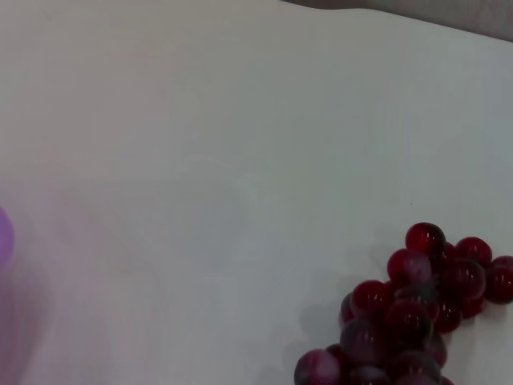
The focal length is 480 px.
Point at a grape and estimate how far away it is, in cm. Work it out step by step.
Location: (409, 266)
Edge pixels: (387, 269), (430, 263)
Apparent span = sqrt((430 - 387)**2 + (269 - 263)**2) = 43 px
True span ~ 1.9 cm
Distance from the camera = focal length * true span / apparent span = 480 * 1.9 / 43 = 21.2 cm
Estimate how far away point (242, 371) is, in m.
0.214
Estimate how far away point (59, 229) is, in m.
0.255
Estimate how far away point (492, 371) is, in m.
0.227
